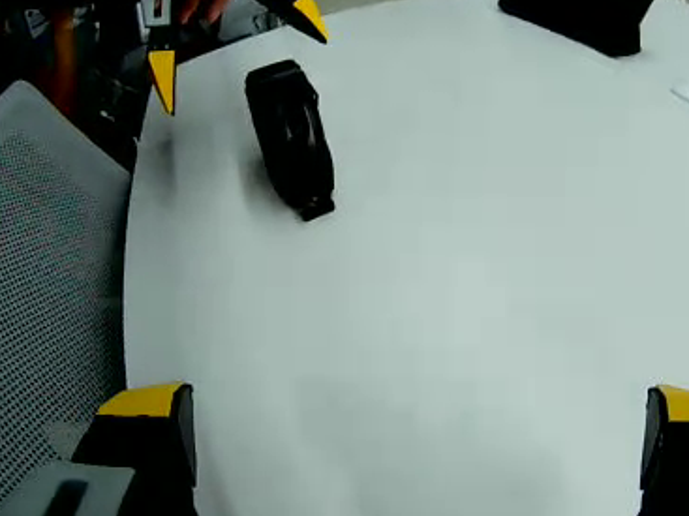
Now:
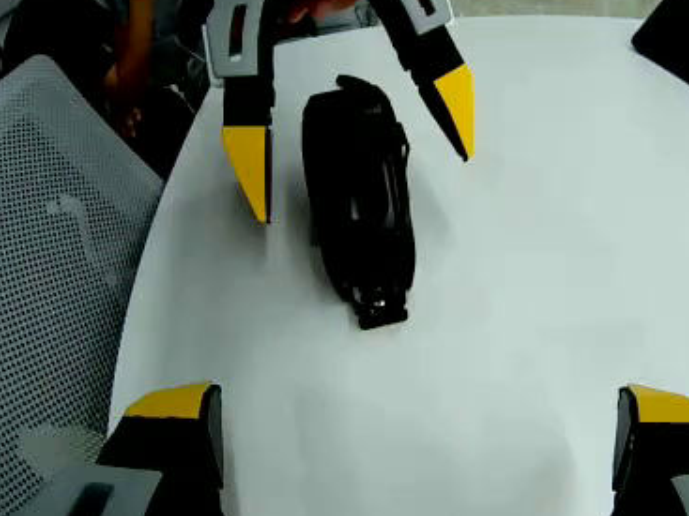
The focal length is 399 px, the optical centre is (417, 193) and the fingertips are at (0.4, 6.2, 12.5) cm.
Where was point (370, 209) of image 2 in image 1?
[303, 132]
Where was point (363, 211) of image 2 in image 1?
[294, 130]
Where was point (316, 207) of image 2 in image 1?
[262, 144]
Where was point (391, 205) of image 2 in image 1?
[312, 131]
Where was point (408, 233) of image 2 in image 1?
[329, 147]
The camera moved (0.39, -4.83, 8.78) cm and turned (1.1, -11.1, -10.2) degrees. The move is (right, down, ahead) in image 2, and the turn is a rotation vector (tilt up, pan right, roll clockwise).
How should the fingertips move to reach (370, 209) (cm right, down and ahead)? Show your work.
Match in image 1: (303, 132)
Lens distortion: small
Corrected for the turn = (303, 132) rotated by (-1.1, 11.1, 10.2) degrees = (394, 130)
Disparity in y = 130 − 209 = -79 px
Pixels from centre = 130 − 193 = -63 px
Depth = (focal length × move down − pixels from centre × move ahead) ÷ disparity = (399 × (-4.83) − (-63) × 8.78) ÷ (-79) = (-1927.17 − (-553.14)) ÷ (-79) = -1374.03 ÷ (-79) = 17.4 cm
Right of the camera = (x − centre x) × depth ÷ focal length = (370 − 417) × 17.4 ÷ 399 = -2.0 cm
Down from the camera = (y − centre y) × depth ÷ focal length = (209 − 193) × 17.4 ÷ 399 = 0.7 cm
From the fingertips = (right, down, depth) − fingertips = (-2.0, 0.7, 17.4) − (0.4, 6.2, 12.5) = (-2.4, -5.5, 4.9) cm
Would the fingertips close on that exact spot? no
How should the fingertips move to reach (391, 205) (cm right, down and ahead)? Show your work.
Match in image 1: (312, 131)
Lens distortion: small
Corrected for the turn = (312, 131) rotated by (-1.1, 11.1, 10.2) degrees = (403, 130)
Disparity in y = 130 − 205 = -75 px
Pixels from centre = 130 − 193 = -63 px
Depth = (focal length × move down − pixels from centre × move ahead) ÷ disparity = (399 × (-4.83) − (-63) × 8.78) ÷ (-75) = (-1927.17 − (-553.14)) ÷ (-75) = -1374.03 ÷ (-75) = 18.3 cm
Right of the camera = (x − centre x) × depth ÷ focal length = (391 − 417) × 18.3 ÷ 399 = -1.2 cm
Down from the camera = (y − centre y) × depth ÷ focal length = (205 − 193) × 18.3 ÷ 399 = 0.6 cm
From the fingertips = (right, down, depth) − fingertips = (-1.2, 0.6, 18.3) − (0.4, 6.2, 12.5) = (-1.6, -5.6, 5.8) cm
Would the fingertips close on that exact spot? no
